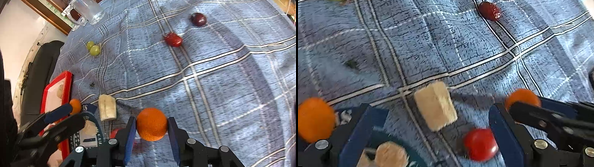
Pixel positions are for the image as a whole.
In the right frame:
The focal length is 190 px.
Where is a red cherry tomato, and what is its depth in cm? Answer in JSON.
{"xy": [480, 144], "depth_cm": 14.6}
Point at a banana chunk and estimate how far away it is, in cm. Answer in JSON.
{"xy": [436, 109], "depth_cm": 15.2}
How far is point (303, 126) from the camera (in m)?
0.11
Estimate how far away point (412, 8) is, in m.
0.20
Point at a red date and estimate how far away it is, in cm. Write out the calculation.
Location: (490, 11)
Endpoints: (480, 2), (498, 20)
Apparent span = √((498 - 480)² + (20 - 2)²) = 25 px
Physical span ≈ 3.3 cm
Distance from the camera = focal length × physical span / apparent span = 190 × 3.3 / 25 = 25.1 cm
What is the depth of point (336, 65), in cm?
16.2
